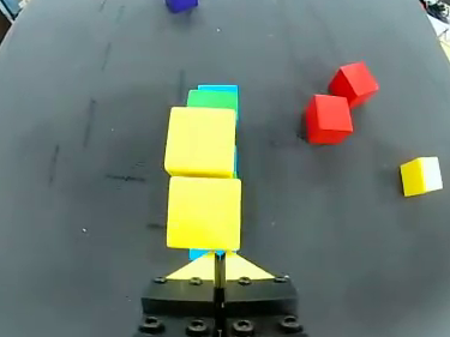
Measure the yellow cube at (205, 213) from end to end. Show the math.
True size ≈ 3.0 cm
Edges: (168, 212), (240, 215)
Apparent size = √((240 - 168)² + (215 - 212)²) = 72 px
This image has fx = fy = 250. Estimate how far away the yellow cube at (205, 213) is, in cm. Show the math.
Distance from the camera = focal length · true size / apparent size = 250 · 3.0 / 72 = 10.4 cm
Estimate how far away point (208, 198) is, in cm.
10.4
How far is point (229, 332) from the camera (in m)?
0.062
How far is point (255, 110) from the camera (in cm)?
21.3
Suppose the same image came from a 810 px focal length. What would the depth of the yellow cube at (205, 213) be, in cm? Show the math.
Distance from the camera = focal length · true size / apparent size = 810 · 3.0 / 72 = 33.8 cm
